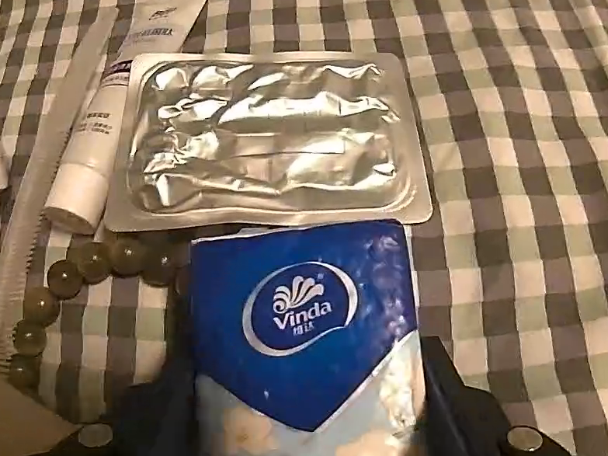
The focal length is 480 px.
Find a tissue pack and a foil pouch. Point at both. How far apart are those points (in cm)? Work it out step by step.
Tissue pack: at (311, 384), depth ≈ 9.4 cm
Foil pouch: at (269, 139), depth ≈ 13.7 cm
Gap across the image ≈ 5.8 cm
Depth gap = 13.7 − 9.4 = 4.3 cm
Straight-line distance = √(gap across the image² + depth gap²) = √(5.8² + 4.3²) = 7.2 cm
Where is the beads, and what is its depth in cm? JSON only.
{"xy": [78, 279], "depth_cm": 13.6}
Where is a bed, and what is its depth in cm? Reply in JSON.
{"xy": [583, 104], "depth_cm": 14.0}
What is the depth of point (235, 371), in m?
0.10
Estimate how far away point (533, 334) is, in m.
0.11
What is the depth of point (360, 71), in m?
0.15
